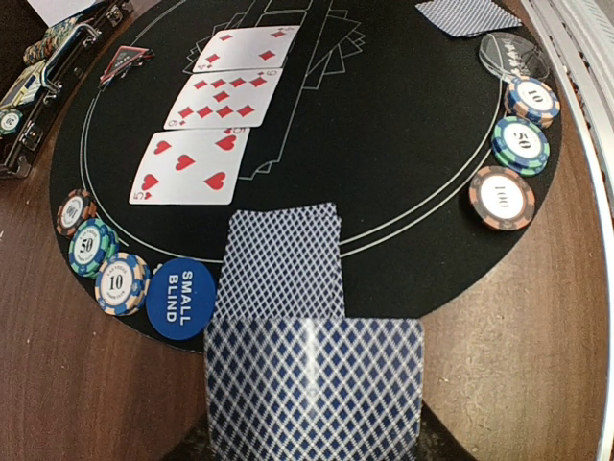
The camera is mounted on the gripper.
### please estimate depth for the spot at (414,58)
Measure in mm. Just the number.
210

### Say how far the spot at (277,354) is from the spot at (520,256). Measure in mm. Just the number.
151

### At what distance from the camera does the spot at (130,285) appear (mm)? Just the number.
171

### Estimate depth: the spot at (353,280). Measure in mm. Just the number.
163

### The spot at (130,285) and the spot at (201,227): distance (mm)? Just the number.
57

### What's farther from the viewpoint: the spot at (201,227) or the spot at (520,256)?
spot at (201,227)

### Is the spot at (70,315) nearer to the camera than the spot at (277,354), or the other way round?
spot at (277,354)

